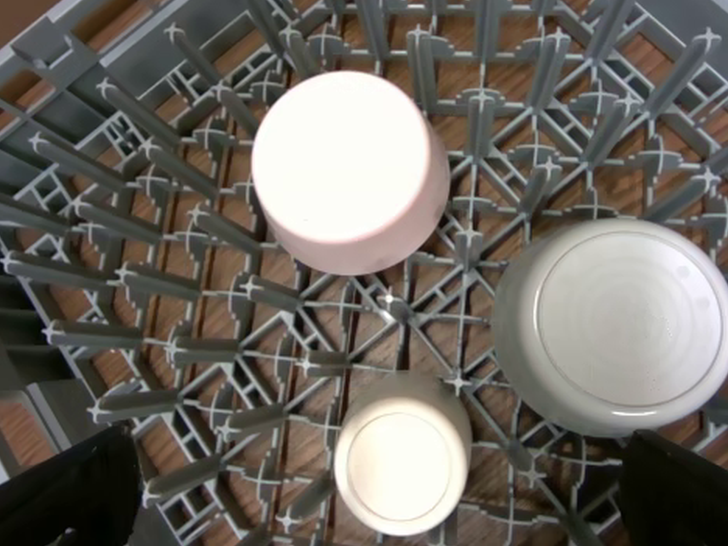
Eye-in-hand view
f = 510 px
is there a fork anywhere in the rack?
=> no, no fork in view
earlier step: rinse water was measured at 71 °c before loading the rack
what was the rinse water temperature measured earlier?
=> 71 °c
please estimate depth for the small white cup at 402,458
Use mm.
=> 216 millimeters
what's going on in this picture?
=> three pale round dishes sit upside down in a grey plastic dish rack with upright prongs, with a wood-look surface showing underneath.
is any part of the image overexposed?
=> yes, the pinkish item's top
